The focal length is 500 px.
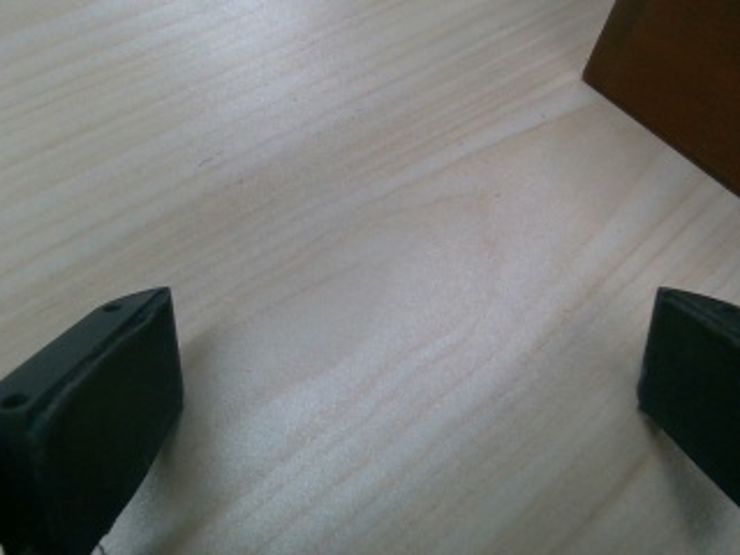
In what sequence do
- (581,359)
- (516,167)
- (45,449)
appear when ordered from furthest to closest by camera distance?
(516,167) → (581,359) → (45,449)

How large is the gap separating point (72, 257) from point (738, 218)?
6.50 inches

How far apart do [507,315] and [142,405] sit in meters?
0.08

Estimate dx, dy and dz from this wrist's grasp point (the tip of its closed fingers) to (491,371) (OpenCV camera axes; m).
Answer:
(0.019, 0.013, -0.005)

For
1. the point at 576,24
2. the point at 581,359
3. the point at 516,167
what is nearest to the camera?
the point at 581,359

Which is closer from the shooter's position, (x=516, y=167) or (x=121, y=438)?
(x=121, y=438)

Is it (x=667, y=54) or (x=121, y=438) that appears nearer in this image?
(x=121, y=438)

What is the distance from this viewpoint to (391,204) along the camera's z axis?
5.01 inches

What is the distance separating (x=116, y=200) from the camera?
12.6 cm

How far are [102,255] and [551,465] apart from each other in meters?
0.11

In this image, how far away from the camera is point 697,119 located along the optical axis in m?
0.13

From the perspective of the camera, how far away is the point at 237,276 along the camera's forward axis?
11.7cm

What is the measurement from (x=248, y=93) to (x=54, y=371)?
106 mm

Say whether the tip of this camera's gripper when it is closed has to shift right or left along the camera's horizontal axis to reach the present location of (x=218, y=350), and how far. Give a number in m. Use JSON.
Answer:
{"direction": "left", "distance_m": 0.040}

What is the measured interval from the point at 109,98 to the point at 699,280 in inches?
6.43

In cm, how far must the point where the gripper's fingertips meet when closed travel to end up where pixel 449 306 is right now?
1.1

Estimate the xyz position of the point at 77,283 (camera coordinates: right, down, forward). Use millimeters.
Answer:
(-68, 1, 115)

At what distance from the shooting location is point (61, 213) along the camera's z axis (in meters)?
0.12

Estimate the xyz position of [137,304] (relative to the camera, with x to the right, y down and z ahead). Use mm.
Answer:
(-37, 4, 78)

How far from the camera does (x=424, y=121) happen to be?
0.460ft

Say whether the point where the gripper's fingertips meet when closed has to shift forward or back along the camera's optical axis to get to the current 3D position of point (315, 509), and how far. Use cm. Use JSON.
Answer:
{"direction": "back", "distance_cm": 1.8}

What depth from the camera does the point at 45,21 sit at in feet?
0.51

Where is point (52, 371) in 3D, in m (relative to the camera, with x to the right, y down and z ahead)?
(-0.039, 0.011, 0.060)

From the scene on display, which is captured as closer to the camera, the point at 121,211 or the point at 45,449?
the point at 45,449

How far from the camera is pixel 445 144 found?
0.448 feet

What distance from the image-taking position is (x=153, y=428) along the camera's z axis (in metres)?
0.08

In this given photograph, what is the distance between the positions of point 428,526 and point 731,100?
11.9cm
